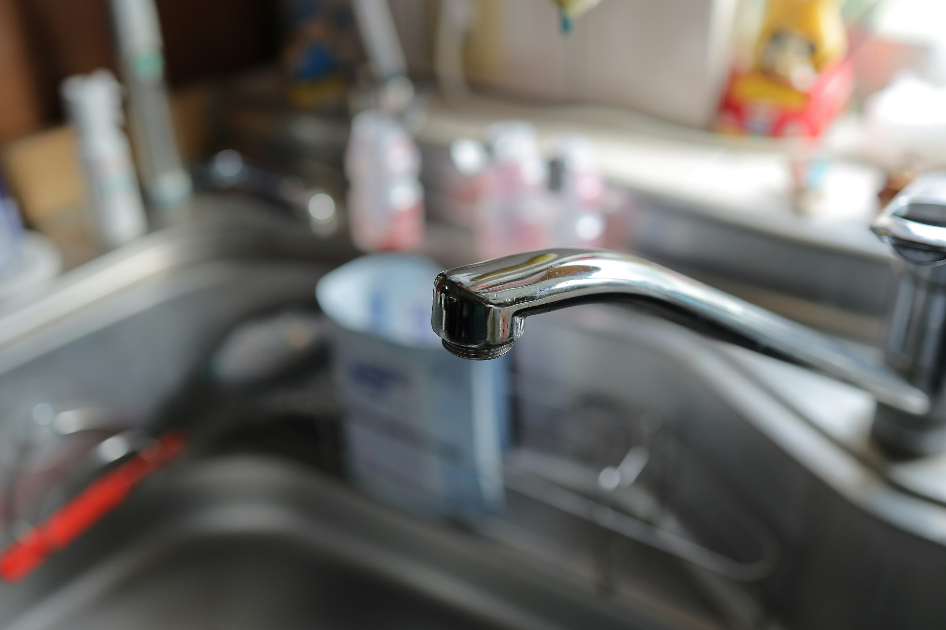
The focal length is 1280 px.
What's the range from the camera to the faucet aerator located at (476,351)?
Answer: Seen from the camera, the faucet aerator located at (476,351) lies at a depth of 41.0 centimeters.
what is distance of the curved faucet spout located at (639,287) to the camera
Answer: The z-distance from the camera to the curved faucet spout located at (639,287) is 42.0 centimeters.
